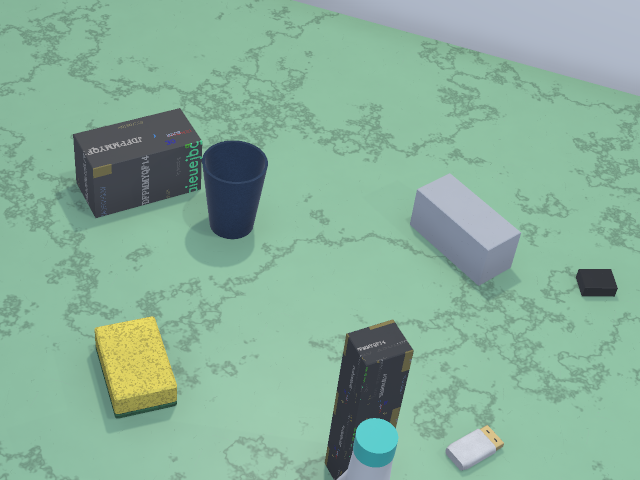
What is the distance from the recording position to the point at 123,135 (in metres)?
1.265

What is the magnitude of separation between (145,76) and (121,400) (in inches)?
20.54

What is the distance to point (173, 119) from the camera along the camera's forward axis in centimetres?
129.2

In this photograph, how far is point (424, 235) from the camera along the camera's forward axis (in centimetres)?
129.8

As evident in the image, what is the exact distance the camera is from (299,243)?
127.6 centimetres

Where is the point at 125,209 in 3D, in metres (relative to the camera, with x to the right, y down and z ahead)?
(-0.213, -0.033, 1.285)

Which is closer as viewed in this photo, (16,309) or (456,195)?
(16,309)

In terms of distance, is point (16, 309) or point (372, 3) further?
point (372, 3)

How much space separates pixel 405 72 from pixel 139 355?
23.30 inches

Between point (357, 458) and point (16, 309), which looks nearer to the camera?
point (357, 458)

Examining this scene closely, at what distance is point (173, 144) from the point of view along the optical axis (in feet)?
4.140

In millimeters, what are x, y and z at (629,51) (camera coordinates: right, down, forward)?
(392, -239, 1488)

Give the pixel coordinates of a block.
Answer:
[596, 282]

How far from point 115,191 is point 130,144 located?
53 millimetres

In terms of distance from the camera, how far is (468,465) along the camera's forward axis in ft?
3.544

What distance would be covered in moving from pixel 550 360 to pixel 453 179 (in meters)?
0.230

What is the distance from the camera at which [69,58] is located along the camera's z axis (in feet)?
4.821

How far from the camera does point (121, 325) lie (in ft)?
3.709
